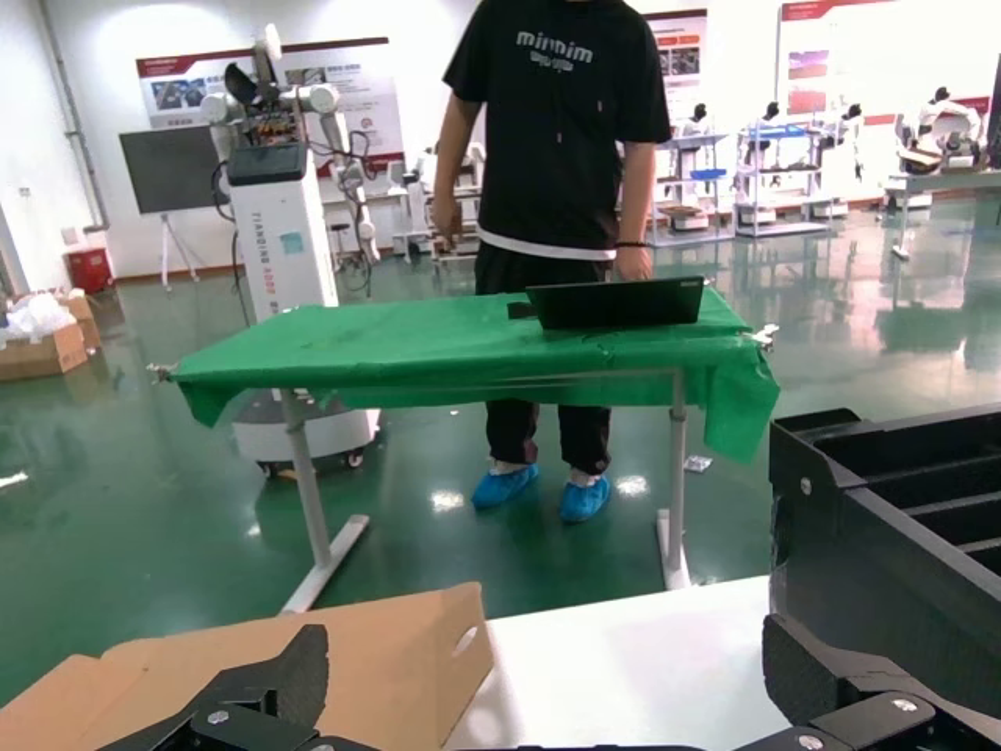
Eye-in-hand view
1. Write the position of the packaging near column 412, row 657 relative to the camera as x, y, z, in centimetres, using the axes x right, y down, z forward.
(-6.1, 20.2, 43.3)
2. Write the position of the laptop relative to the camera as x, y, z, in centimetres, using the axes x right, y down, z forward.
(30.6, -13.5, 116.2)
